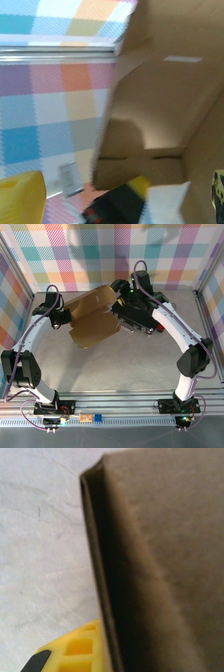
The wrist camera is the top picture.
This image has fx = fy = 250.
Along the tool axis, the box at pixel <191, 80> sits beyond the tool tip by 187 mm.
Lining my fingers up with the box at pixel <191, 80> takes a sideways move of 73 mm right.
